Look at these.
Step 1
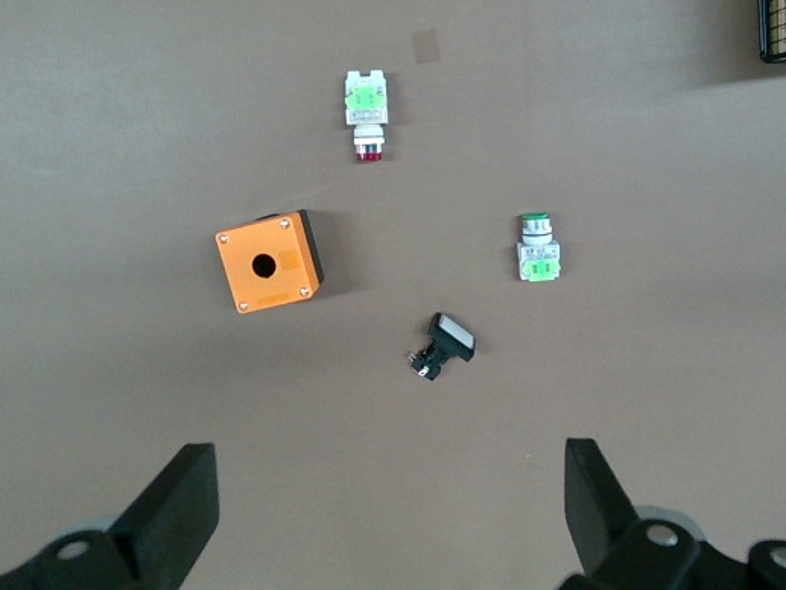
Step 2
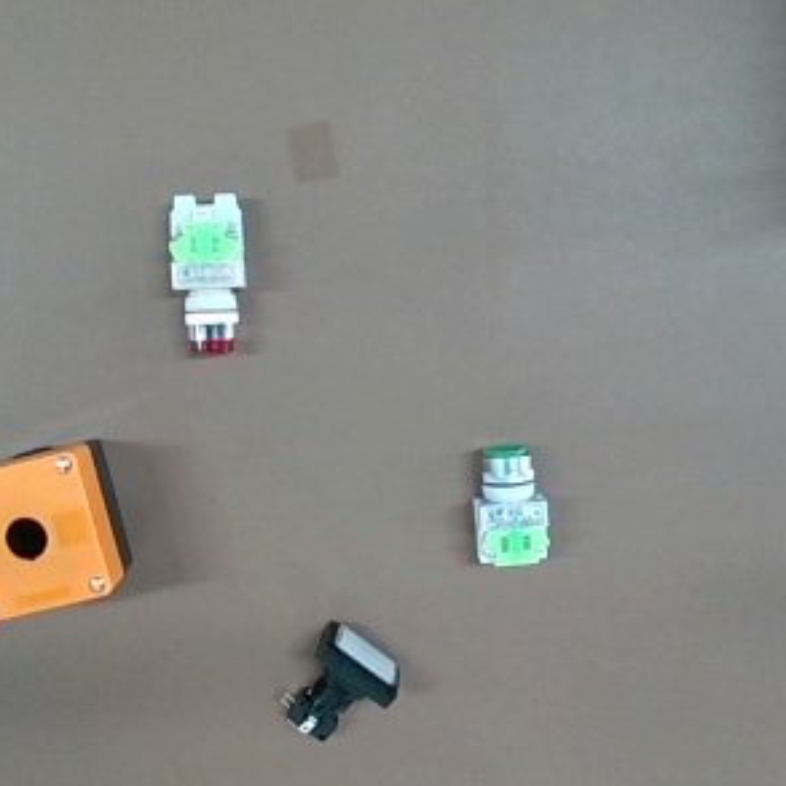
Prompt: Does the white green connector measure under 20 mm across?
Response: no

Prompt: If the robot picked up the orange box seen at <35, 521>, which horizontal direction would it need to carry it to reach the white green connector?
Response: right

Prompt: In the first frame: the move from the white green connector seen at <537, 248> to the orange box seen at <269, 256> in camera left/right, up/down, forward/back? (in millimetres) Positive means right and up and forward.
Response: [-248, -6, -23]

